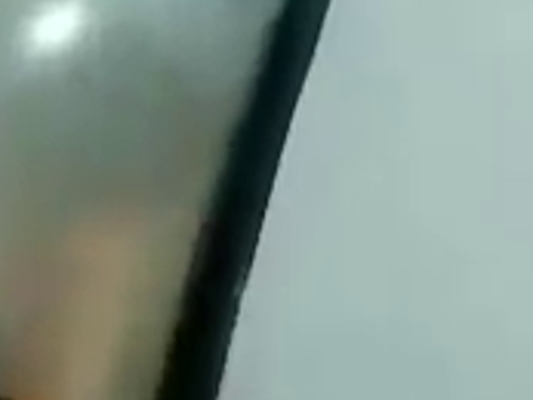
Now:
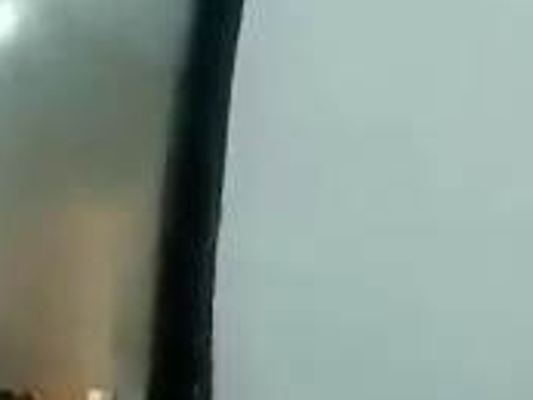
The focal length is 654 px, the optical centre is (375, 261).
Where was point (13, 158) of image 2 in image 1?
[58, 171]
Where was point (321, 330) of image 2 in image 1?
[327, 399]
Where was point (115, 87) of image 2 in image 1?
[169, 121]
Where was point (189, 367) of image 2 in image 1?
out of view
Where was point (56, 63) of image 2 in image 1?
[117, 85]
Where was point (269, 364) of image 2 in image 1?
out of view
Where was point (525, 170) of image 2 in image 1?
out of view
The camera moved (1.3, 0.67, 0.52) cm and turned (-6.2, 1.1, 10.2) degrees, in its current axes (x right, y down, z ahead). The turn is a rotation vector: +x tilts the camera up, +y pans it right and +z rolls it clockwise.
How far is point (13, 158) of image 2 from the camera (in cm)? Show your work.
In image 1: (58, 171)
Lens distortion: too large to triangulate
Estimated depth ≈ 52.7 cm
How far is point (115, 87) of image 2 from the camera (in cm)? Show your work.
In image 1: (169, 121)
Lens distortion: too large to triangulate
Estimated depth ≈ 65.9 cm
